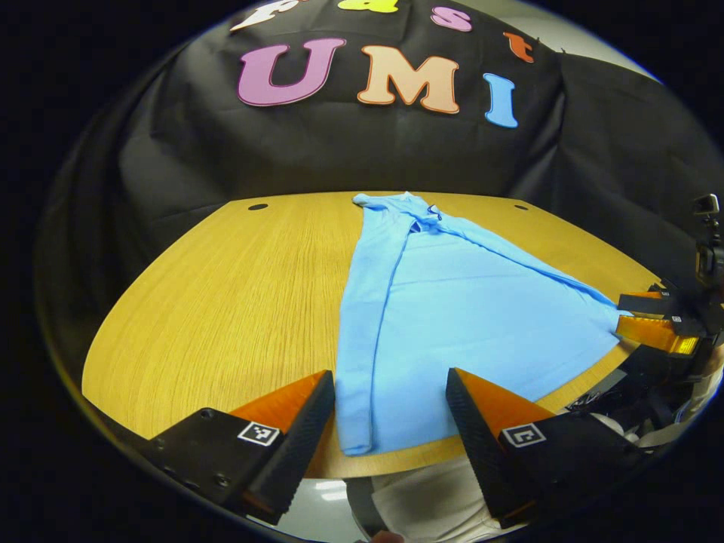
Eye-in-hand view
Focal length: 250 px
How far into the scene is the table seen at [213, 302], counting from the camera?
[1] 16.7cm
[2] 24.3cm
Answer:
2
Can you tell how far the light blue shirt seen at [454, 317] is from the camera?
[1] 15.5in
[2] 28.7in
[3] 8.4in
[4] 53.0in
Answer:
3
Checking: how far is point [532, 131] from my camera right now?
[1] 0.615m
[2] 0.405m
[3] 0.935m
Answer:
1
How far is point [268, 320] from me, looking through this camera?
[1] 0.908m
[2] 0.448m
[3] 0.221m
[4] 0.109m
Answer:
3
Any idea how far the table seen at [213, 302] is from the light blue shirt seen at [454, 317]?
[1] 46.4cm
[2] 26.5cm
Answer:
2
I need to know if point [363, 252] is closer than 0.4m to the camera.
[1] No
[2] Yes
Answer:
2
